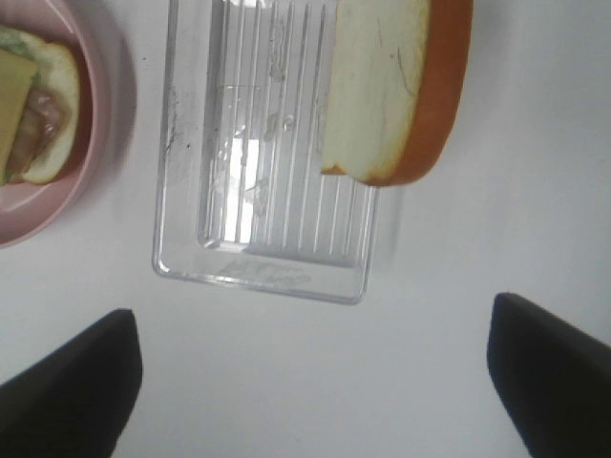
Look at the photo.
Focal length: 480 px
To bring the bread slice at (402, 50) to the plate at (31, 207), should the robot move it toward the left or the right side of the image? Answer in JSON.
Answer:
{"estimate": "left"}
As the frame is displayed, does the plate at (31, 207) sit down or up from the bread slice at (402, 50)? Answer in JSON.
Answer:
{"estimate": "down"}
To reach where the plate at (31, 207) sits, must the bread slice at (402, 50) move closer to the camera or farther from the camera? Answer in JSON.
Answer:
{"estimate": "farther"}
